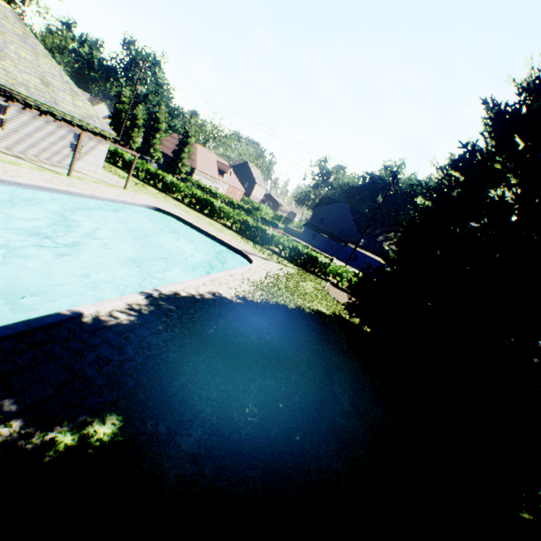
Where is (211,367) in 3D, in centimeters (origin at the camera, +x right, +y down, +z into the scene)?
(-152, 250, 731)

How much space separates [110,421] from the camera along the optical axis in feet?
15.6

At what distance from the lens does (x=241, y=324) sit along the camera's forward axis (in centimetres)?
1034

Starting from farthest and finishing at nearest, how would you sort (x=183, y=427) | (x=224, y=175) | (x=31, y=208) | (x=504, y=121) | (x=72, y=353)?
(x=224, y=175) > (x=31, y=208) > (x=504, y=121) > (x=72, y=353) > (x=183, y=427)

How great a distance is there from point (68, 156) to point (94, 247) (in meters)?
9.32

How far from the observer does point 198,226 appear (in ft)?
74.5

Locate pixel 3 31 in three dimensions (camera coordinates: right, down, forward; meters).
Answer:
(-16.05, -14.40, 16.98)

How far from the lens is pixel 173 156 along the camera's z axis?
49.4 meters

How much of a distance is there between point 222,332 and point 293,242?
20313 millimetres

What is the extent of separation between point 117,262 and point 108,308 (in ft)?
33.3

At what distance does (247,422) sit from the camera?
6124 millimetres

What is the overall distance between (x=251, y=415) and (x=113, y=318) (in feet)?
13.9

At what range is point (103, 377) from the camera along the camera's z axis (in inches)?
216

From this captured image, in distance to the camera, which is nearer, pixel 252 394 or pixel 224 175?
pixel 252 394

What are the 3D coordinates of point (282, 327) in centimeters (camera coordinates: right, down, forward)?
(50, 237, 1178)

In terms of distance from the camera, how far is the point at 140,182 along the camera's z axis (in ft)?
97.4

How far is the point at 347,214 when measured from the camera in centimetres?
6149

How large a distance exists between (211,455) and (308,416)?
300 cm

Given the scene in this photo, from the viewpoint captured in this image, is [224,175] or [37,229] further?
[224,175]

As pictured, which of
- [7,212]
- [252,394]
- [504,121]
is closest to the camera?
[252,394]

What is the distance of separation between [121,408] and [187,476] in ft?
5.44

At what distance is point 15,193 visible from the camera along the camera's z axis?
44.1 feet

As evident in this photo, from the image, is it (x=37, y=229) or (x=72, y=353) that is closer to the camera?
(x=72, y=353)
